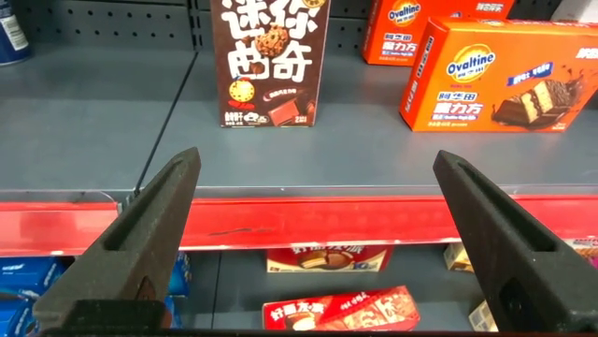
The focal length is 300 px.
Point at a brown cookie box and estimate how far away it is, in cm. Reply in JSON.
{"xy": [271, 61], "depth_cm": 27.2}
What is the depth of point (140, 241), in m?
0.08
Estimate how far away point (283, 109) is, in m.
0.30
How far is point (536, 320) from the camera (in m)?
0.07
